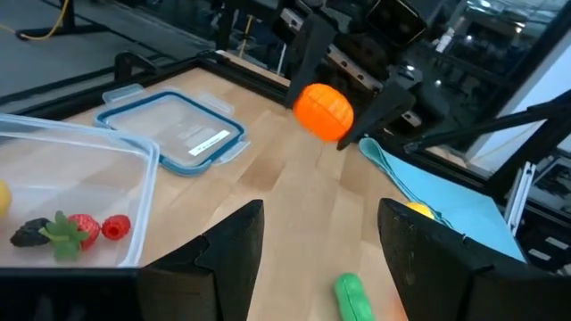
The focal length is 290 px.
> Regarding the picture, is the yellow lemon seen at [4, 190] down or up from the lid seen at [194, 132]? Format: JSON
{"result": "down"}
> Is the orange toy pumpkin on the right-hand or left-hand side of the yellow lemon in this picture? Format: JSON
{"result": "right"}
> in this photo, which way does the orange toy pumpkin have to slide to end up at the lid: right or left? Format: JSON
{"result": "left"}
